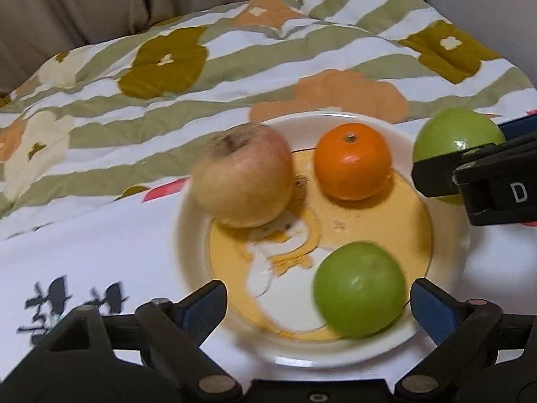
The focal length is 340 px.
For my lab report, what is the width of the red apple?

6.8 cm

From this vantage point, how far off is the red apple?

20.6 cm

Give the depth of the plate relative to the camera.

22.4 cm

